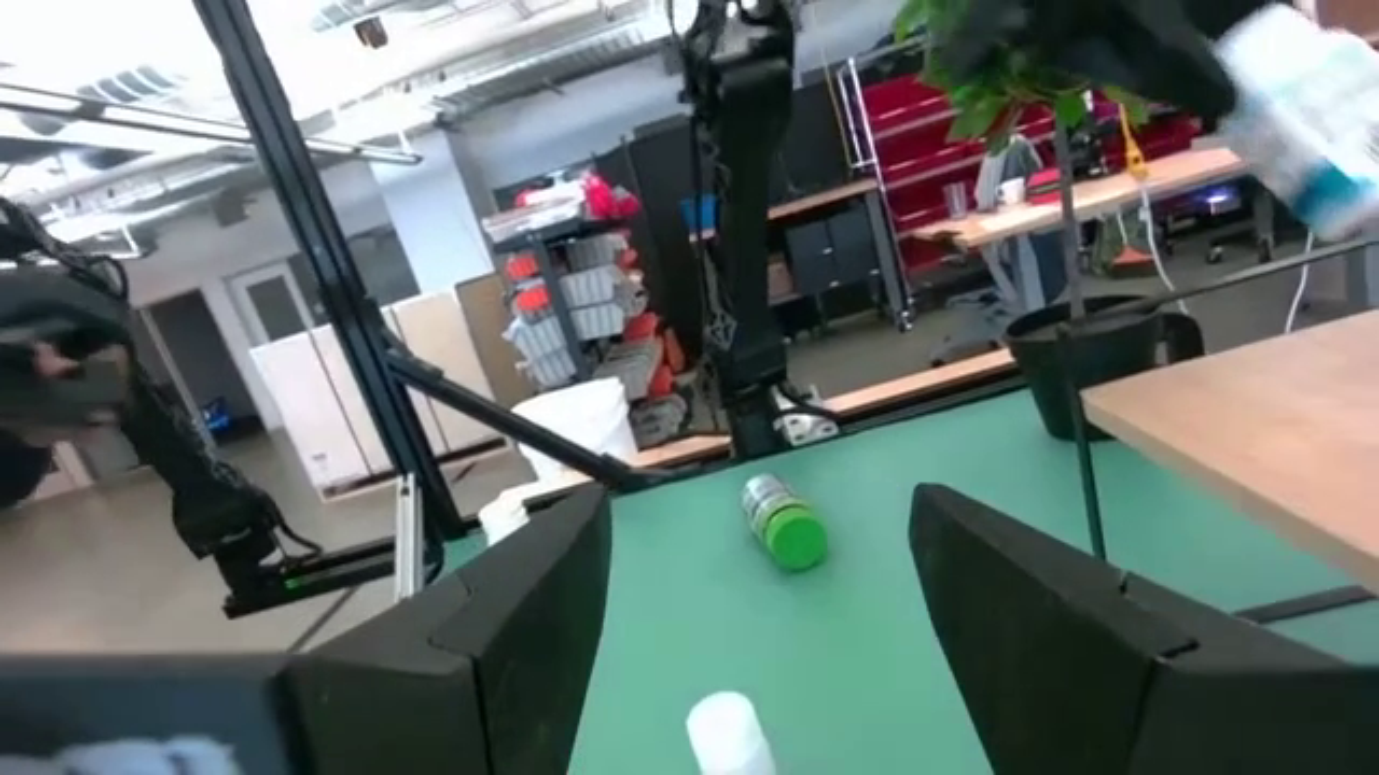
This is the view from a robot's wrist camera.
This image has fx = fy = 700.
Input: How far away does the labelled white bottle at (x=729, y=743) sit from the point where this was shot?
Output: 30cm, roughly.
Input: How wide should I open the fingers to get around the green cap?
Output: I'd say 4cm.
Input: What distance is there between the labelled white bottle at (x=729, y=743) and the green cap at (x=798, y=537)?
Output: Estimated: 23cm.
